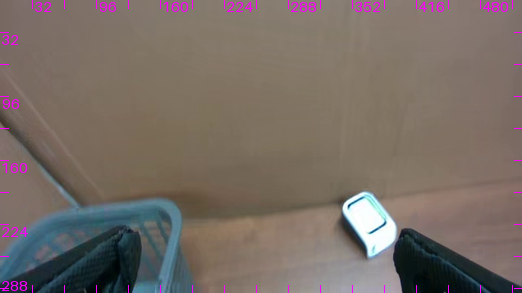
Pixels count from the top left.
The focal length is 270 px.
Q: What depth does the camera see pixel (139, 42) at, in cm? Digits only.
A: 47
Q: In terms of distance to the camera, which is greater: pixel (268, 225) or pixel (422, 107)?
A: pixel (268, 225)
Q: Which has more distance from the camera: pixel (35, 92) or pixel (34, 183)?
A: pixel (34, 183)
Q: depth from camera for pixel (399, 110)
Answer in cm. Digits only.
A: 58
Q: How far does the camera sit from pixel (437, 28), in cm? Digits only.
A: 47
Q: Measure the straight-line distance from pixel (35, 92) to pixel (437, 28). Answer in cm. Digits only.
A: 78
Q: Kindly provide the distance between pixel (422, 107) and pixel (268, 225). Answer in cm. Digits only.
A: 49
